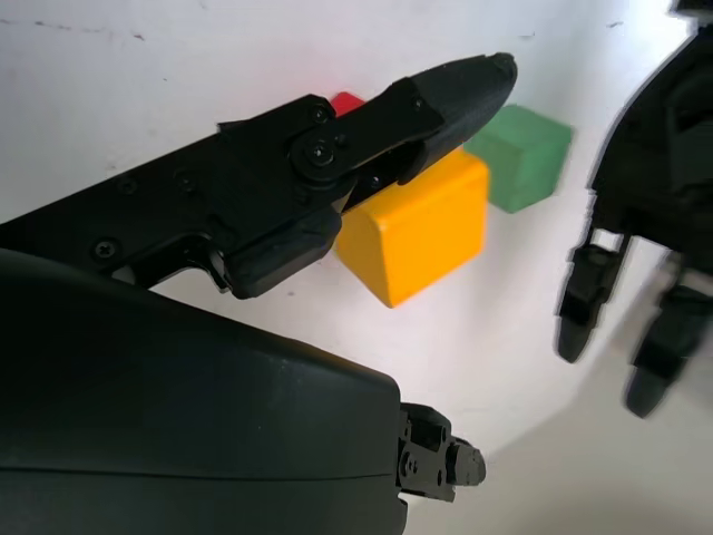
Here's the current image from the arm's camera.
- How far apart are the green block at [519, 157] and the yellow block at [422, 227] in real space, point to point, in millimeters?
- 138 millimeters
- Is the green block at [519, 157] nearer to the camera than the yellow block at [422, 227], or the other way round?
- The yellow block
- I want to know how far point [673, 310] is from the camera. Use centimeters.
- 23.3 centimeters
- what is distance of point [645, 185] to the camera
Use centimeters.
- 22.0 centimeters
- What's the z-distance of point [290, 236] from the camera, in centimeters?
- 8.6 centimeters
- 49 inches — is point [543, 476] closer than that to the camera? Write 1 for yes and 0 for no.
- 1
